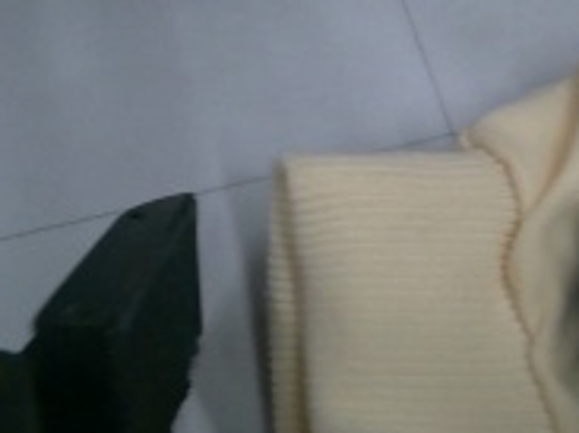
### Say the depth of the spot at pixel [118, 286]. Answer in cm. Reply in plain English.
The distance between the lens and the spot at pixel [118, 286] is 7.2 cm.

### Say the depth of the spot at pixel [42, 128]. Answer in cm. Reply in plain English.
The distance between the lens and the spot at pixel [42, 128] is 12.7 cm.

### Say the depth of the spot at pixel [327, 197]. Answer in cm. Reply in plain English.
The distance between the lens and the spot at pixel [327, 197] is 10.4 cm.

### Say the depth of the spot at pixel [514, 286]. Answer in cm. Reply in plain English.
The distance between the lens and the spot at pixel [514, 286] is 9.2 cm.

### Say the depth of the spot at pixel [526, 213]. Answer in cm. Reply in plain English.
The distance between the lens and the spot at pixel [526, 213] is 9.1 cm.

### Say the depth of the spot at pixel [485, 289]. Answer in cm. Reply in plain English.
The distance between the lens and the spot at pixel [485, 289] is 9.9 cm.

